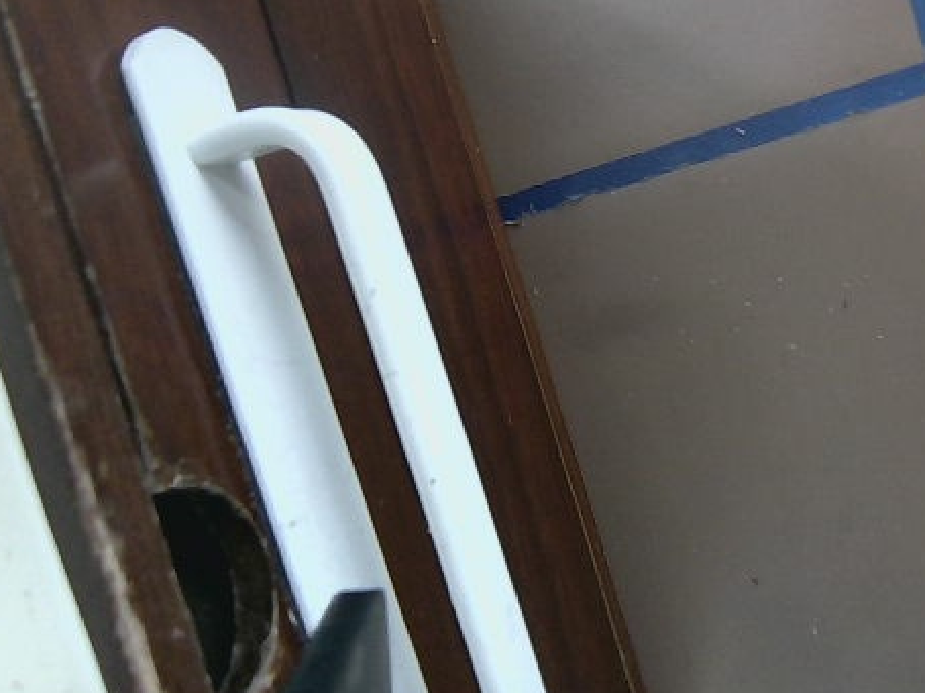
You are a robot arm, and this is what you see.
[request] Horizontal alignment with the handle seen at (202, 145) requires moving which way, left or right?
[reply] left
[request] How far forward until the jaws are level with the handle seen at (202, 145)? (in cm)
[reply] 2.2
